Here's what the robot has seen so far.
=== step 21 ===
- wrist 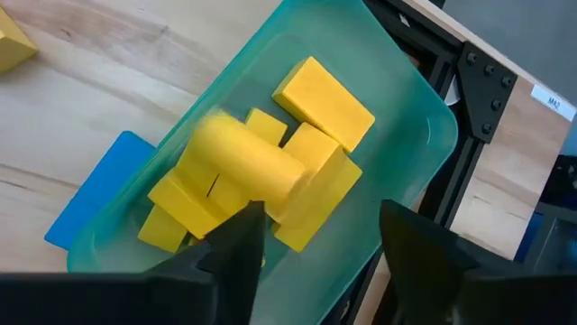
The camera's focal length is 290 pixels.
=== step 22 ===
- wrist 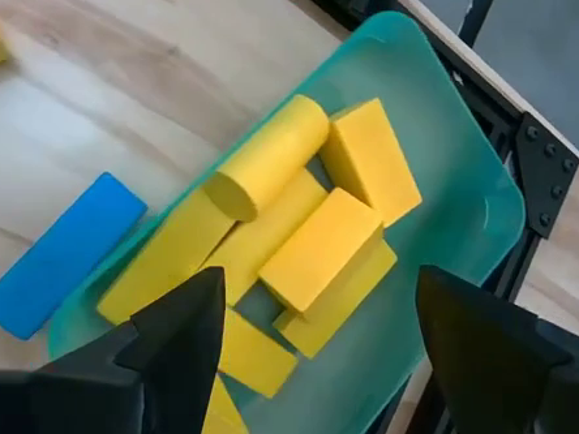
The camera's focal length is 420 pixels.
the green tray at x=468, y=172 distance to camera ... 22.1 cm.
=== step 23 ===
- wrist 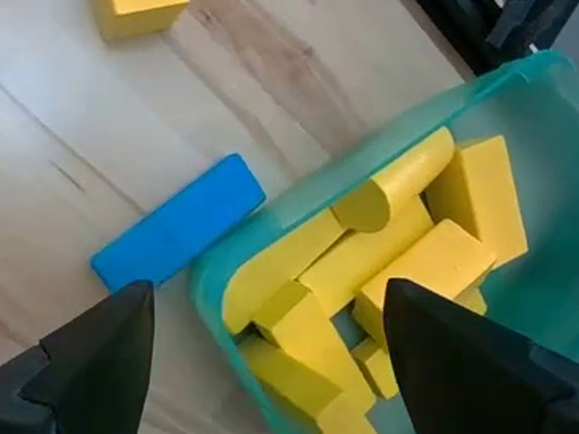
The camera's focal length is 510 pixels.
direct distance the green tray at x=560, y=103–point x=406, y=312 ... 18.5 cm.
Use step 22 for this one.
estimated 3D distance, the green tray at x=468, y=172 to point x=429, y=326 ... 14.5 cm.
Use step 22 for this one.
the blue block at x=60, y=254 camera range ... 17.4 cm.
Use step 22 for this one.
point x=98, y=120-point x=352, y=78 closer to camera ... Point x=98, y=120.
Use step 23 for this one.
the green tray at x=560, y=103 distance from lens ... 24.0 cm.
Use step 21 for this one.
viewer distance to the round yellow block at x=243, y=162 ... 16.4 cm.
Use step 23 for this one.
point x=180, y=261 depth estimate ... 20.2 cm.
